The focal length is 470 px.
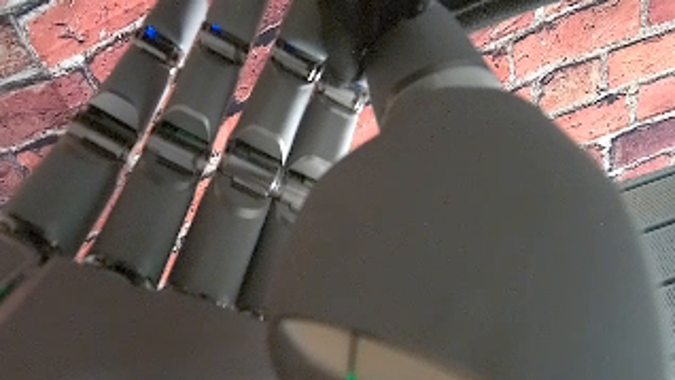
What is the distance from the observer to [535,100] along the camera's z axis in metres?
0.754

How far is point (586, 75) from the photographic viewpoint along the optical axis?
757mm

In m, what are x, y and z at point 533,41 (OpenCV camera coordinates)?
(0.263, -0.192, 0.710)

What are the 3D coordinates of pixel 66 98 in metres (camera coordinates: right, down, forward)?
(-0.307, -0.096, 0.487)

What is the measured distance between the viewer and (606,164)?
84.0 centimetres

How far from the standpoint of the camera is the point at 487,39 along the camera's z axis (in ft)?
2.252

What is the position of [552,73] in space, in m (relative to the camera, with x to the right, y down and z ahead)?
(0.299, -0.156, 0.741)

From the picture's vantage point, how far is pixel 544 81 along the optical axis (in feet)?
2.441

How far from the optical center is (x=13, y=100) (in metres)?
0.483

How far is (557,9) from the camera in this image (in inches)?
27.55

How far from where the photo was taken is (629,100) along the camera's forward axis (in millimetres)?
797

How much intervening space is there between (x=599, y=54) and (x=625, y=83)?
2.72 inches

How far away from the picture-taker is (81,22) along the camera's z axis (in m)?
0.464

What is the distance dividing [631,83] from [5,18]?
841 millimetres
